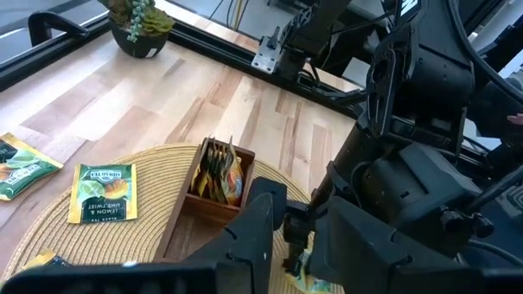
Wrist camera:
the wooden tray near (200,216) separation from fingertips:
10 inches
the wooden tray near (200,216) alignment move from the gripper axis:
4 inches left, 5 inches down
